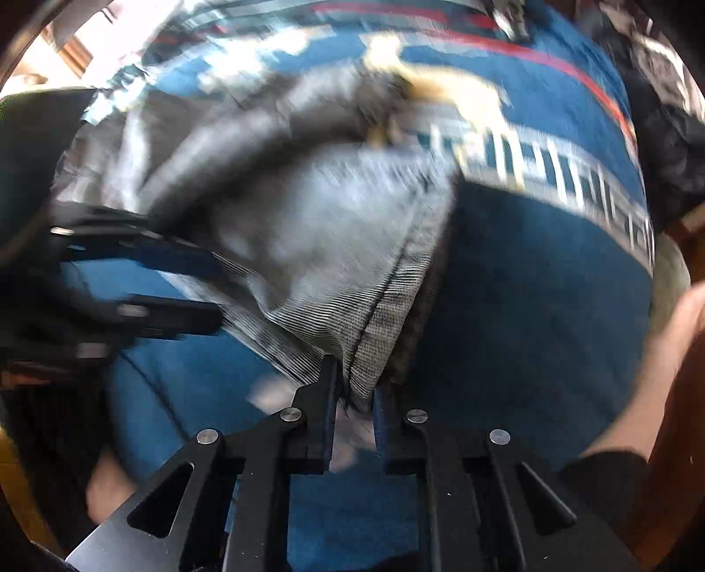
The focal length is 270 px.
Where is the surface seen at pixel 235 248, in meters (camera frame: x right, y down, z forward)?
(-0.075, -0.030, 0.165)

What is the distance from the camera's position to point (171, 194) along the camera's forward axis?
15.6 centimetres

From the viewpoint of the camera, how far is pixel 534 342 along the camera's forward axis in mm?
134

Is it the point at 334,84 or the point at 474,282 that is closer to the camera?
the point at 474,282

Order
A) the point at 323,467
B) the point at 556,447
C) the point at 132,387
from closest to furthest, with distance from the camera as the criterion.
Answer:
the point at 323,467 < the point at 556,447 < the point at 132,387

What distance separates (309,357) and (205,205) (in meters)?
0.13

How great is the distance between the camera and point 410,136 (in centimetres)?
18.1

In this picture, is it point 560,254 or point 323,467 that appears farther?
point 560,254

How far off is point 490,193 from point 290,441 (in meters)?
0.18

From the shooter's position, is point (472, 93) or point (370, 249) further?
point (472, 93)

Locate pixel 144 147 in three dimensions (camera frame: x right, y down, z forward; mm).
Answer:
(-214, -151, 189)

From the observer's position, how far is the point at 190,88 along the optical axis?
0.912ft

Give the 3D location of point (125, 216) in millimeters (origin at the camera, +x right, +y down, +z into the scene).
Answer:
(-148, -50, 127)

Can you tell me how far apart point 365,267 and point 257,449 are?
9.2cm

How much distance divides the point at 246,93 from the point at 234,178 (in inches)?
4.30

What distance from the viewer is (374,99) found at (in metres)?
0.17

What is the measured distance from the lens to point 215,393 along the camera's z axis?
15.9 centimetres

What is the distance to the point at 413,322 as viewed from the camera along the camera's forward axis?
0.13m

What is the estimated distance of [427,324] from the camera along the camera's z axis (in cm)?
14.8

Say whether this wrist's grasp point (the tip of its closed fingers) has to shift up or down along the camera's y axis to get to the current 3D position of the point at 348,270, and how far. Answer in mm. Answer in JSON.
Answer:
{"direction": "up", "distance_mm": 47}

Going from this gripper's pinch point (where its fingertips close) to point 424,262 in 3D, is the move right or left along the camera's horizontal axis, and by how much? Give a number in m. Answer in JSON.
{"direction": "right", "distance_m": 0.032}

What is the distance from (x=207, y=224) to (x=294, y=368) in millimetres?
122

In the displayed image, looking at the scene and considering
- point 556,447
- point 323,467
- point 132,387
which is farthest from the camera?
point 132,387

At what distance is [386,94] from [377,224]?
131 mm

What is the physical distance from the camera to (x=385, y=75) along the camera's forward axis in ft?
0.57

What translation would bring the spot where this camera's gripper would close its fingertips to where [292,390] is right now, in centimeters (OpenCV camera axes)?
(-3.6, 2.2, 2.3)

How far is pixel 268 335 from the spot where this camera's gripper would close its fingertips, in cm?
4.9
